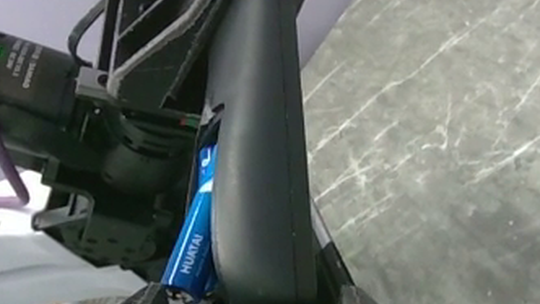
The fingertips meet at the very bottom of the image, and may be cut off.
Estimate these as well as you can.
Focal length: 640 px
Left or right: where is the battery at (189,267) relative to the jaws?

Left.

